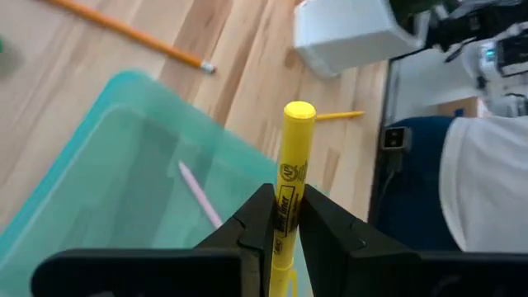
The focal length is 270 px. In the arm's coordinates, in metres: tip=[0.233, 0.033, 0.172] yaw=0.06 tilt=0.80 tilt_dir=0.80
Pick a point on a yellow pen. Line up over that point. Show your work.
Yellow pen: pixel (289, 177)
Going straight down, the gripper lands at: (159, 194)
Error right in the picture ≈ -0.015 m (measured in the arm's xy plane; from this camera angle, the point appears right of the landing spot)
Error up in the picture ≈ 0.007 m
Picture right, in the arm's axes = (cos(yaw), sin(yaw)) = (cos(0.06), sin(0.06)) = (0.998, 0.060)
Picture up, in the arm's axes = (-sin(yaw), cos(yaw)) = (-0.060, 0.998)
Move = error right · picture right + error up · picture up = -0.015 · (0.998, 0.060) + 0.007 · (-0.060, 0.998) = (-0.015, 0.006) m
Target = tip + move = (0.233, 0.033) + (-0.015, 0.006) = (0.218, 0.039) m
Length of the move = √((-0.015)² + 0.006²) = 0.016 m
Lined up before the move (within 0.02 m)? 0.016 < 0.02, so yes
